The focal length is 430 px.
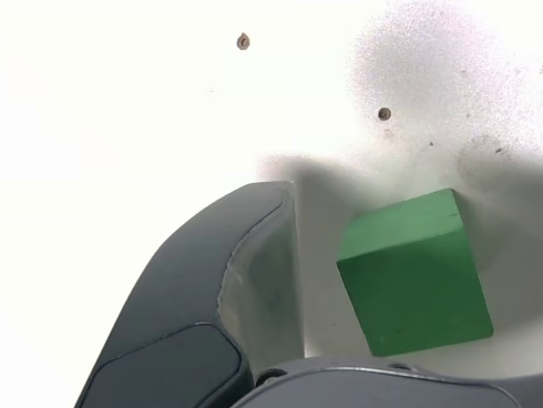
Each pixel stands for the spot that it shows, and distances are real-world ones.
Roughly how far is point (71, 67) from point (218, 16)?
0.228ft

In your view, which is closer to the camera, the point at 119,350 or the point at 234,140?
the point at 119,350

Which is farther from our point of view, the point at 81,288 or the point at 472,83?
the point at 81,288

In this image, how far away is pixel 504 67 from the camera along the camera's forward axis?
0.14m

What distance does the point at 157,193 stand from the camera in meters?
0.20

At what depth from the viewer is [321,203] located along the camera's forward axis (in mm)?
176

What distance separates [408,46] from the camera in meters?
0.15

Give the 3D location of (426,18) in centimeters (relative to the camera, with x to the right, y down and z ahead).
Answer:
(5.2, -6.2, 14.5)

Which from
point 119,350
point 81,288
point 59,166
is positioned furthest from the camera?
point 81,288

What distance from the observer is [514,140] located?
149 mm

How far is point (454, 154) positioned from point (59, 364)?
0.24 m

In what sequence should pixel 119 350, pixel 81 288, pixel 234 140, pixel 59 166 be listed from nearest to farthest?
pixel 119 350, pixel 234 140, pixel 59 166, pixel 81 288

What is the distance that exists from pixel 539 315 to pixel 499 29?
10.9 cm

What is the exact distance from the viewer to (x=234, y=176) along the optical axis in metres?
0.18

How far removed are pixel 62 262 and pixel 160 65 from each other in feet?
0.38

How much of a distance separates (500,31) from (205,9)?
0.10m

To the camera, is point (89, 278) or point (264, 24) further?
point (89, 278)

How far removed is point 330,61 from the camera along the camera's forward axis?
0.16 m

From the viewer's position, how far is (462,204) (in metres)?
0.16

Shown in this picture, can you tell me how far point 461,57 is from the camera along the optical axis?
0.15 m

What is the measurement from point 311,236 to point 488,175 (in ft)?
0.23

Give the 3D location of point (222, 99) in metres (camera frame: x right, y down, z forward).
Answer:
(-0.019, -0.041, 0.173)

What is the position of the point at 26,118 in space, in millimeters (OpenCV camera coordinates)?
(-111, -39, 201)
